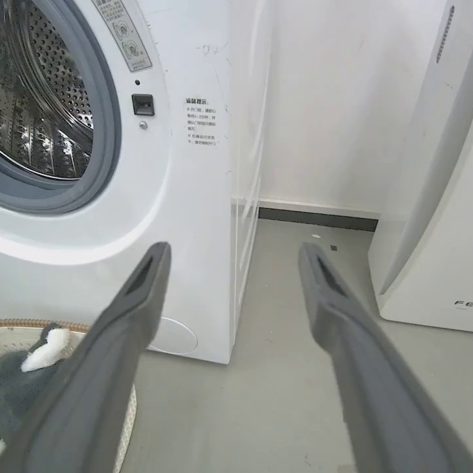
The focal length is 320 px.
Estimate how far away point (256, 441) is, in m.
0.515
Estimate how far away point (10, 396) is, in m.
0.460
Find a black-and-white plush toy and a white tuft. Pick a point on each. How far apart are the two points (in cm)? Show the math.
Black-and-white plush toy: pixel (18, 375), depth ≈ 48.2 cm
White tuft: pixel (41, 359), depth ≈ 48.4 cm
Gap across the image ≈ 4.4 cm
Depth gap = 48.4 − 48.2 = 0.2 cm
Straight-line distance = √(gap across the image² + depth gap²) = √(4.4² + 0.2²) = 4.4 cm
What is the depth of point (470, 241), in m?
0.514
